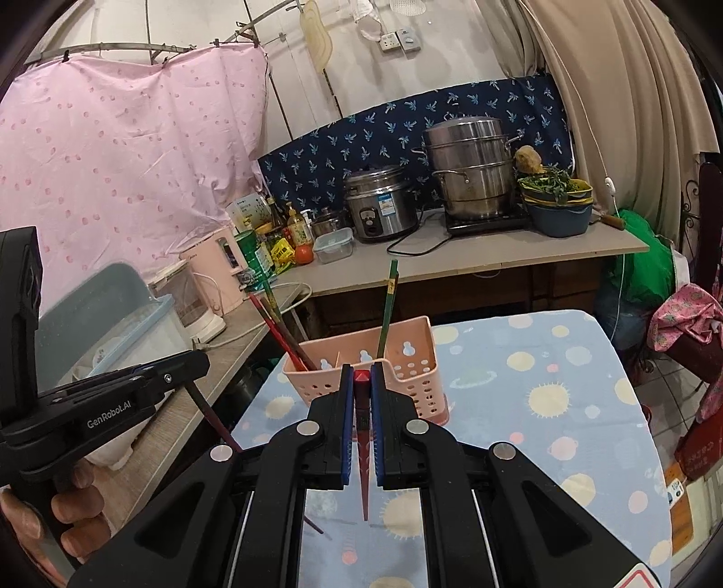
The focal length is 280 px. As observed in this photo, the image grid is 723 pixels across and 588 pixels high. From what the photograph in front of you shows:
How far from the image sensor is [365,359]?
14.91 inches

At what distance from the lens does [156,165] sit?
683mm

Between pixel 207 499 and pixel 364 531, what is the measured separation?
304mm

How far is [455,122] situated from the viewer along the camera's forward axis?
676 millimetres

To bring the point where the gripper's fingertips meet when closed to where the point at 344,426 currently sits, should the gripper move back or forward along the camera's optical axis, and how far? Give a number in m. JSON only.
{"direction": "back", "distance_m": 0.048}

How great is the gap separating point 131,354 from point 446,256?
31.19 inches

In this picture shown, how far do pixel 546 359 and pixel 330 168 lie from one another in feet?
3.843

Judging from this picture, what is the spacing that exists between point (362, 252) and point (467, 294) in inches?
15.58

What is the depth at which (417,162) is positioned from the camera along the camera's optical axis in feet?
3.540

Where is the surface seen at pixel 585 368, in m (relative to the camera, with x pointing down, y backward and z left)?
(0.100, -0.323, -0.343)

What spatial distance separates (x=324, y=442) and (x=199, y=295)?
2.705ft

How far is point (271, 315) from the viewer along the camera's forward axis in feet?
1.158

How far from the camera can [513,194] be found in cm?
77.4

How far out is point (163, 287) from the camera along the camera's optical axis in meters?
0.606

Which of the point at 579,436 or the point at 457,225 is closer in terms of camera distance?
the point at 579,436

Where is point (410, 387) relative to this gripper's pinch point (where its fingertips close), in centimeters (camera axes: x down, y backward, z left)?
(6.3, -19.2, -5.5)

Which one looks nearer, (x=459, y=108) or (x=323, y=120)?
(x=459, y=108)

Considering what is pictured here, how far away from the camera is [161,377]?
0.124 metres

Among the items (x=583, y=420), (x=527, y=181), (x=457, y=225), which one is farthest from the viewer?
(x=457, y=225)

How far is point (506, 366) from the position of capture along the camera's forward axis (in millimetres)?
399

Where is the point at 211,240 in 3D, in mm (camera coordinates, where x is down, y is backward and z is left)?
(-193, -744, 460)

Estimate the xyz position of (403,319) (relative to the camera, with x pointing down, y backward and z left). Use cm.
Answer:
(4.9, -92.2, -13.2)

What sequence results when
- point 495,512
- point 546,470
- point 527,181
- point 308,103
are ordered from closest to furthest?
point 495,512
point 546,470
point 527,181
point 308,103

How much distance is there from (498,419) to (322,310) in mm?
761

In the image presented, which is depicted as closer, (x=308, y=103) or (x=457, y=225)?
(x=457, y=225)

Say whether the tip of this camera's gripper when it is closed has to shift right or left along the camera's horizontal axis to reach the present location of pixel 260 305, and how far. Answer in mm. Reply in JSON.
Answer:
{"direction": "left", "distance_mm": 138}

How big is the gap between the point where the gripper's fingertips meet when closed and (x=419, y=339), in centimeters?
23.6
